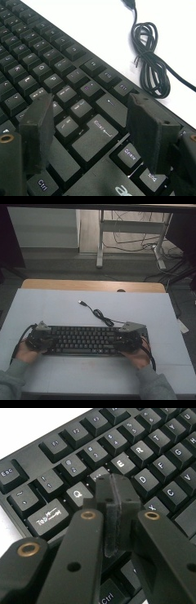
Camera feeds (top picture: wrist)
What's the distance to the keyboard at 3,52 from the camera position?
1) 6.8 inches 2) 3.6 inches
1) 6.8 inches
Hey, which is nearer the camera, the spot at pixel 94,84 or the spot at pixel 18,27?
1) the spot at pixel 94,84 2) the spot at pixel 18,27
1) the spot at pixel 94,84
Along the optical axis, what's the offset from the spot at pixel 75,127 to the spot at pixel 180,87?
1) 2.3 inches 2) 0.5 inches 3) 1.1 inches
1) 2.3 inches
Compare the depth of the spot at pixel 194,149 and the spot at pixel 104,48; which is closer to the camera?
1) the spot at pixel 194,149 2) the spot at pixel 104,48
1) the spot at pixel 194,149
